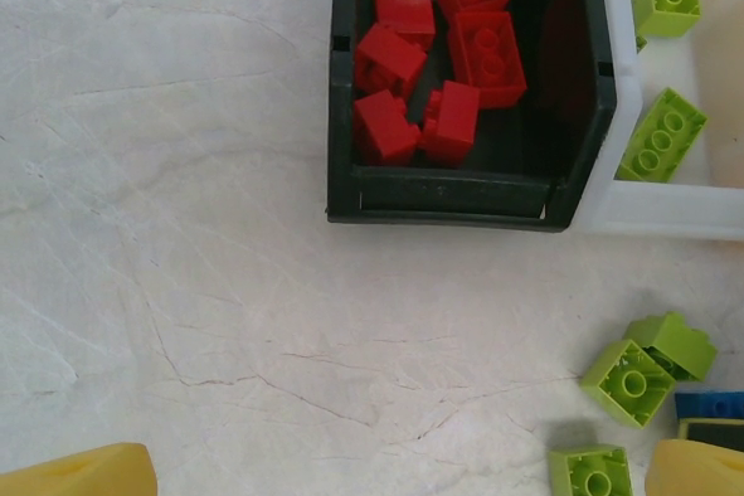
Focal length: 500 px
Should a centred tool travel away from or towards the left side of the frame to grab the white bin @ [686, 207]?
away from
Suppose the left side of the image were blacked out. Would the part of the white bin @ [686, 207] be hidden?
no
